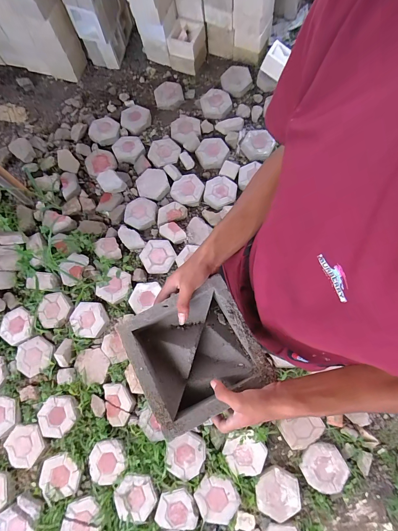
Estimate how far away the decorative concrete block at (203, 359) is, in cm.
46.4
